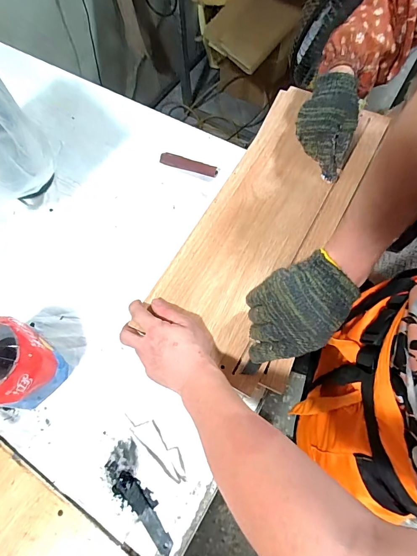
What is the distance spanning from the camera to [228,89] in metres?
1.805

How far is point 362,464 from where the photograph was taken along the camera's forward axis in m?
0.401

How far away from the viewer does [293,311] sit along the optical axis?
0.344 m

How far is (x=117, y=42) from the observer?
1372mm

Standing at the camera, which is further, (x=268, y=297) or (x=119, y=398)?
(x=119, y=398)

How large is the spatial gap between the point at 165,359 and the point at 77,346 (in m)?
0.180

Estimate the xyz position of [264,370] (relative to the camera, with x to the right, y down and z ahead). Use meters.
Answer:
(0.070, 0.115, 0.415)

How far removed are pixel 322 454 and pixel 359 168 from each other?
1.428ft

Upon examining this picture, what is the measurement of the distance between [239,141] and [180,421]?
5.051 feet

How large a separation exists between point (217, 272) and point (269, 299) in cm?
12.4

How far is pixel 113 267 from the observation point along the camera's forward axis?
1.791 feet

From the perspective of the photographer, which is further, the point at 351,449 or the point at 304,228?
the point at 304,228

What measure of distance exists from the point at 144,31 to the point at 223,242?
141.6 cm

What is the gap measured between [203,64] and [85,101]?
148.2cm

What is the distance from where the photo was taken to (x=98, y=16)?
4.103ft

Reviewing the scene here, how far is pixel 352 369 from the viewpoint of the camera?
422 mm

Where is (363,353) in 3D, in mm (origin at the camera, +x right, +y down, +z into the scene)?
(195, 95, 420)

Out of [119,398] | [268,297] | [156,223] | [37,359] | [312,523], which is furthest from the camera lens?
[156,223]

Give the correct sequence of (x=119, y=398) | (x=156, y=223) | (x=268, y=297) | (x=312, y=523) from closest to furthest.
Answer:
1. (x=312, y=523)
2. (x=268, y=297)
3. (x=119, y=398)
4. (x=156, y=223)

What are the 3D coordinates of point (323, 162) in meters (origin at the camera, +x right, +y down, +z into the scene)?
(0.173, -0.173, 0.498)

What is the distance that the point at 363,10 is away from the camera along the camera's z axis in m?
0.523

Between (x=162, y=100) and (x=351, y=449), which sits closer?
(x=351, y=449)

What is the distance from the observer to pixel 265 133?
1.882 ft
